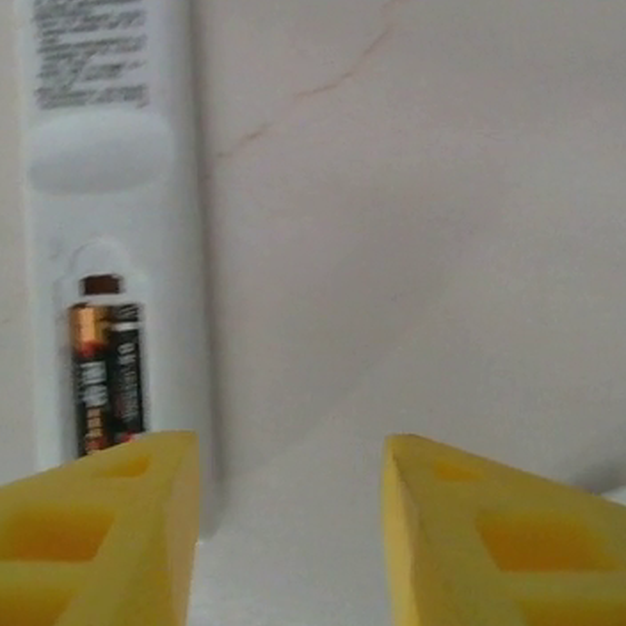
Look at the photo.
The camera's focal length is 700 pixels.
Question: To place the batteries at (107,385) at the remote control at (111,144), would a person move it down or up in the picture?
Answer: Up

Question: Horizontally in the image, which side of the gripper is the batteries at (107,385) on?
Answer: Left

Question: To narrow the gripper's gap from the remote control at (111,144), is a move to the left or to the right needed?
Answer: Left

